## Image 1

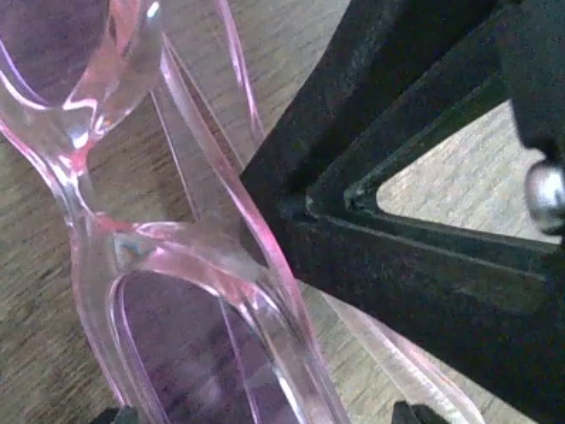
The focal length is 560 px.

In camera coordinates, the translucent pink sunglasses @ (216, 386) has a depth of 10.5 cm.
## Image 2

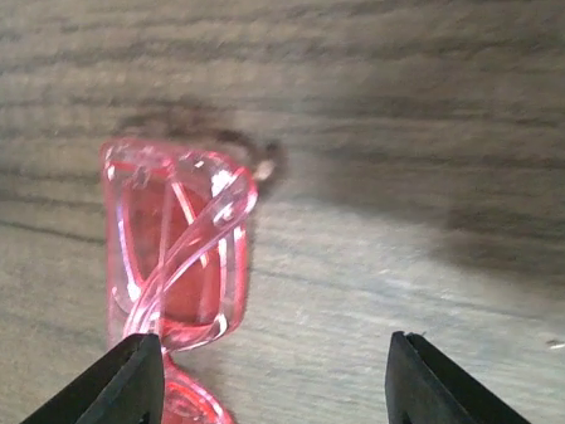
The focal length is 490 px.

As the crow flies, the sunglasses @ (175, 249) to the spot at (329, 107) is 6.4 cm.
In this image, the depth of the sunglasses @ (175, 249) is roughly 14.6 cm.
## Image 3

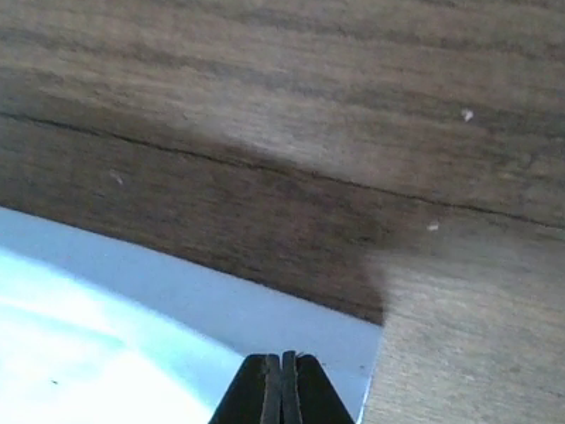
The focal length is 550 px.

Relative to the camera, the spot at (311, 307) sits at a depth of 14.4 cm.
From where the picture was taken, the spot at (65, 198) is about 15.3 cm away.
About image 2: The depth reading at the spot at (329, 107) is 11.7 cm.
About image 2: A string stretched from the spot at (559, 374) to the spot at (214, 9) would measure 12.0 cm.
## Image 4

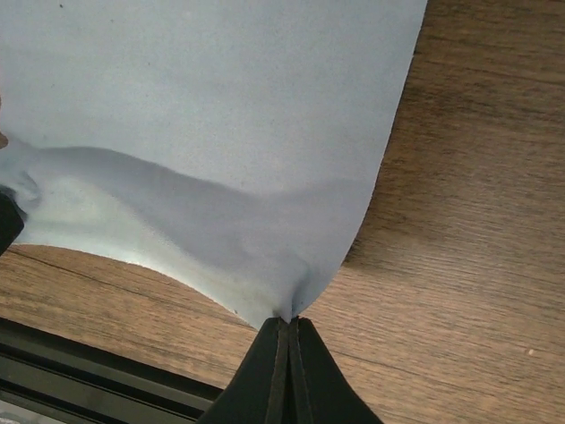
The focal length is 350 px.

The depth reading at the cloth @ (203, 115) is 10.9 cm.
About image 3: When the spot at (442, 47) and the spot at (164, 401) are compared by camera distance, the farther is the spot at (164, 401).
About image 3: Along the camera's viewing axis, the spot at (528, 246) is 13.1 cm out.
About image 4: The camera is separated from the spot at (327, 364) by 6.7 cm.
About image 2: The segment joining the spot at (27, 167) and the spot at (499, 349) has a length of 15.3 cm.
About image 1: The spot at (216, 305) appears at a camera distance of 10.6 cm.
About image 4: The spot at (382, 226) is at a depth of 11.1 cm.
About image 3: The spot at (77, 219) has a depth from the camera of 15.4 cm.
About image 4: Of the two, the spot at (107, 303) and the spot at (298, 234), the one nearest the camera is the spot at (298, 234).
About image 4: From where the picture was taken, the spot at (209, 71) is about 10.4 cm away.
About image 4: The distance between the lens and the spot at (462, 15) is 8.5 cm.
